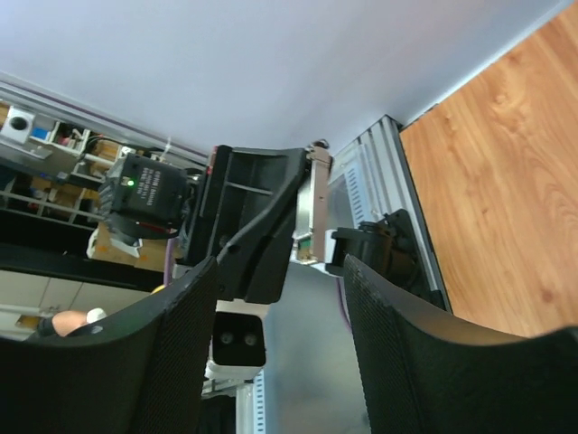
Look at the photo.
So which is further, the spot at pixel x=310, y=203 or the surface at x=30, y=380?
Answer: The spot at pixel x=310, y=203.
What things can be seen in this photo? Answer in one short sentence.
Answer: There are two dark gripper fingers, a black robot arm with motors, metal rails, a pale panel, a wood-look surface and cluttered shelves.
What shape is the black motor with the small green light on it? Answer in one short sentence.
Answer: It is roughly box-shaped.
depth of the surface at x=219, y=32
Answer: 20.7 inches.
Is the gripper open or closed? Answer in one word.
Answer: Open
